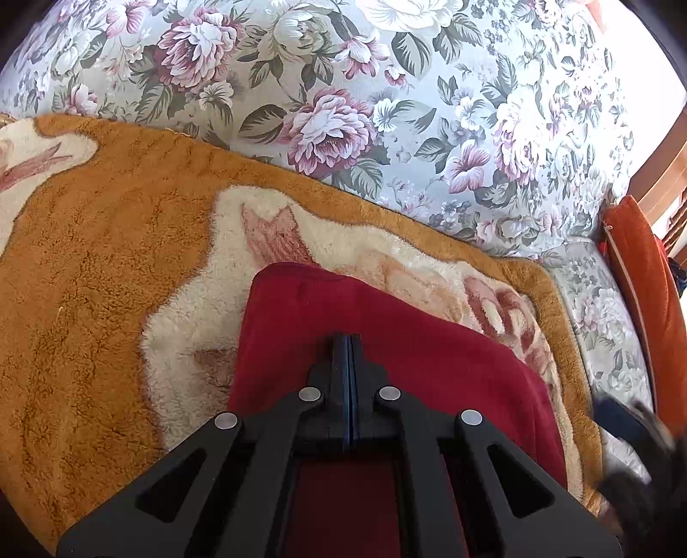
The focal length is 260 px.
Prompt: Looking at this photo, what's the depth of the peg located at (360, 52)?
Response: There isn't a peg in this view.

